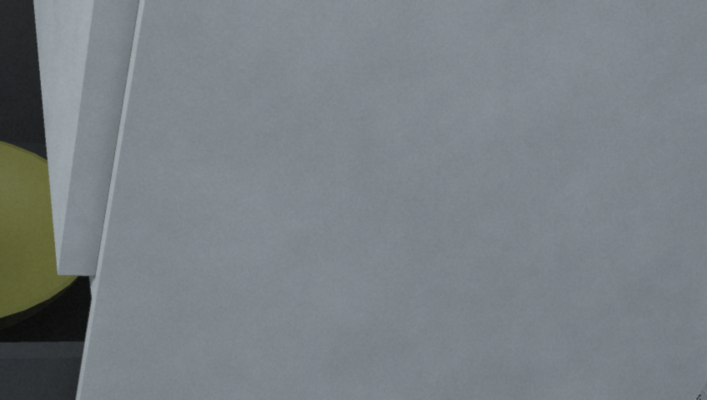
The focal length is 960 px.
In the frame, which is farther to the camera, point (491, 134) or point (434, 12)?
point (491, 134)

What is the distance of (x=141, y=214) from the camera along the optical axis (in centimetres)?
29.6

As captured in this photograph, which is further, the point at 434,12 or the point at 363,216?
the point at 363,216

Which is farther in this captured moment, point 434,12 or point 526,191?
point 526,191

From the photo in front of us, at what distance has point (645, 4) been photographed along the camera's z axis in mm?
305

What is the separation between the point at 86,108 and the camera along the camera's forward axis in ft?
0.924

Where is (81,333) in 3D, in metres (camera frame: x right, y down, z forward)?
(-0.147, 0.072, 0.518)

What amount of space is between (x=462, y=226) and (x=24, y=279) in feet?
0.967

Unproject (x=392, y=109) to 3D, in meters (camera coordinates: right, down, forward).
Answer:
(0.012, -0.028, 0.301)

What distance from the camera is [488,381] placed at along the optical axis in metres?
0.399

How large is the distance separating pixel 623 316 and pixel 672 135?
9.0 centimetres

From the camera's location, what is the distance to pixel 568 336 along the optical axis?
39.6 cm

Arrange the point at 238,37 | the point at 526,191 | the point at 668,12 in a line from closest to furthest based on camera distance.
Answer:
1. the point at 238,37
2. the point at 668,12
3. the point at 526,191

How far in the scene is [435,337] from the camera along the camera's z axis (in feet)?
1.220

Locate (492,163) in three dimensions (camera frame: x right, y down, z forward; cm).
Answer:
(4.7, -1.2, 32.7)

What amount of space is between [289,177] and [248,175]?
0.044 feet

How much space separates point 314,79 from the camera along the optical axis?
0.286 meters

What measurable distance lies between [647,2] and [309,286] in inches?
5.78

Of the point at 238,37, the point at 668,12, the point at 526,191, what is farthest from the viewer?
the point at 526,191

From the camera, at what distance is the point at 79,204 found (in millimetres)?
301

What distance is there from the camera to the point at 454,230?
34.0 cm

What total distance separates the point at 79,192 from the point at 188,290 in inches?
1.96

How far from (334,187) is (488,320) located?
0.330ft
